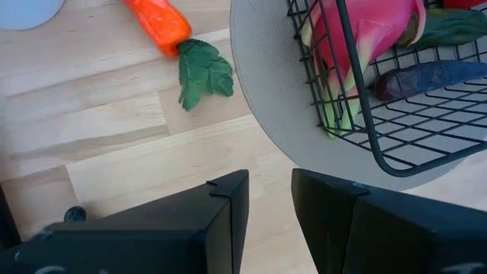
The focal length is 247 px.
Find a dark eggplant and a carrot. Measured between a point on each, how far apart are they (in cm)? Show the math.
Dark eggplant: pixel (434, 76), depth ≈ 26.5 cm
Carrot: pixel (156, 19), depth ≈ 21.4 cm
Difference in the image plane ≈ 28.5 cm
Depth difference = 26.5 - 21.4 = 5.1 cm
Straight-line distance = √(difference in the image plane² + depth difference²) = √(28.5² + 5.1²) = 29.0 cm
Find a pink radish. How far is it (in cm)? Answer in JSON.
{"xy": [365, 46], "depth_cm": 20.0}
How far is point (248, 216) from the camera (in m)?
0.281
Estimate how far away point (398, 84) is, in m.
0.256
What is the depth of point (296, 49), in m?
0.272
